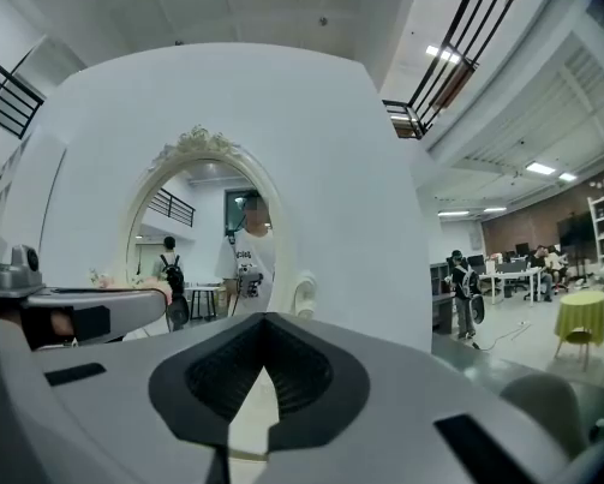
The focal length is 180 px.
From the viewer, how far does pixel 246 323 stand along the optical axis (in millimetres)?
95

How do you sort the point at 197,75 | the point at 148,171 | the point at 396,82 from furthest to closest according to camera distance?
the point at 396,82 → the point at 197,75 → the point at 148,171

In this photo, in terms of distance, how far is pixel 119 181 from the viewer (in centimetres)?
39.2

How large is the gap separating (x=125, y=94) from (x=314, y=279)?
1158 mm

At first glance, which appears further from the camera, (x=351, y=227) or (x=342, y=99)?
(x=342, y=99)

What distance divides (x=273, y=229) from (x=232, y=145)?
0.26 meters

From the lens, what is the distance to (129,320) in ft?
0.27

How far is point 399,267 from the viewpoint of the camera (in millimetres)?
464

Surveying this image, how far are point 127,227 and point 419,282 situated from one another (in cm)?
85.5

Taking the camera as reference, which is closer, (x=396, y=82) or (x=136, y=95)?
(x=136, y=95)

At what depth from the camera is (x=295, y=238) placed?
42.6cm

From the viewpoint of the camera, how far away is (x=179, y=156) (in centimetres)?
41.7

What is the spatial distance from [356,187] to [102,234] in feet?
2.59

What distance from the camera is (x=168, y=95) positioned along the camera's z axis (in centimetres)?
45.7

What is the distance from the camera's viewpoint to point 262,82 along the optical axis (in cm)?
50.2

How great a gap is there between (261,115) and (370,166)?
36.3cm

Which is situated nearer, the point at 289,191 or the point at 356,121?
the point at 289,191

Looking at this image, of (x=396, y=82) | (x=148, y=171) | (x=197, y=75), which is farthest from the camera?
(x=396, y=82)

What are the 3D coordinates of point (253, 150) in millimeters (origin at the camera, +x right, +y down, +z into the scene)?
(-127, -252, 448)

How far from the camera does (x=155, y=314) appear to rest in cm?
10.7

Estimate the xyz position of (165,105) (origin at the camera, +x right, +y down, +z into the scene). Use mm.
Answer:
(-498, -518, 448)

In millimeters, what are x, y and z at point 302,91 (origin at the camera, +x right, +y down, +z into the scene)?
(19, -515, 513)

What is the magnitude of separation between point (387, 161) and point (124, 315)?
64.3 centimetres
